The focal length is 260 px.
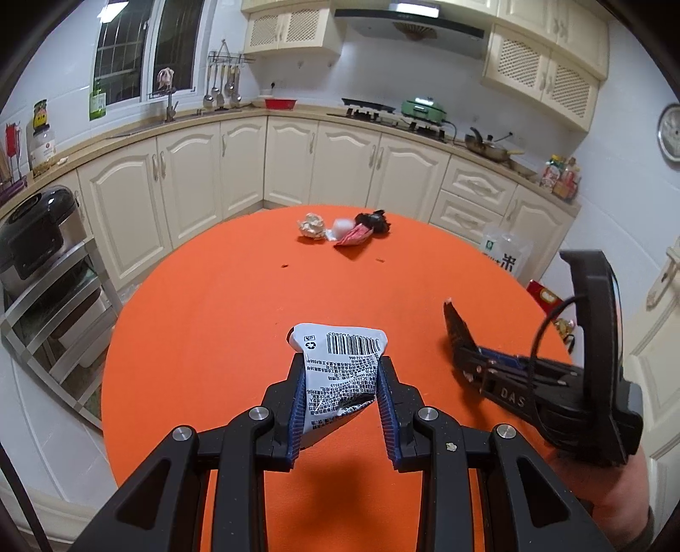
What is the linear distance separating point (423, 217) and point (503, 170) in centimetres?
58.1

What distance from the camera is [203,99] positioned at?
1427mm

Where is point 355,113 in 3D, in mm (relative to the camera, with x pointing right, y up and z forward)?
(90, 1180, 1471)

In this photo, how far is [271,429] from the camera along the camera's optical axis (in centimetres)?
7.6

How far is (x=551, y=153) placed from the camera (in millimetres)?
1296

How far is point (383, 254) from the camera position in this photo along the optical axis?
395 millimetres

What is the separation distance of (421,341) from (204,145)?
1477mm

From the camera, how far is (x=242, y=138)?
1400 mm

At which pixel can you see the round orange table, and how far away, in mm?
(221,305), 273 mm

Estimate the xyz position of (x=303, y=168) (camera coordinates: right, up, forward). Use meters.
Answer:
(-0.257, 0.839, 1.649)

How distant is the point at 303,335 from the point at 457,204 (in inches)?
61.13

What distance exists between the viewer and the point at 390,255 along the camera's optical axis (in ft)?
1.298

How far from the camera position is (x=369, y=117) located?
56.88 inches

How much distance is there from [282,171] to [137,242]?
3.562 ft

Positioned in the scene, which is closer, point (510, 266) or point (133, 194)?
point (133, 194)

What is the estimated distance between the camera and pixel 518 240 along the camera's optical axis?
1301 mm

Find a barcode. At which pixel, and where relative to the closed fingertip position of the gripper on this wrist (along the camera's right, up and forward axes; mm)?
(353, 345), offset (6, 11, -5)

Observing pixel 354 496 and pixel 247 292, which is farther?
pixel 247 292

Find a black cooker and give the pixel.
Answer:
(34, 229)

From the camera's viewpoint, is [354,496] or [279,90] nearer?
[354,496]
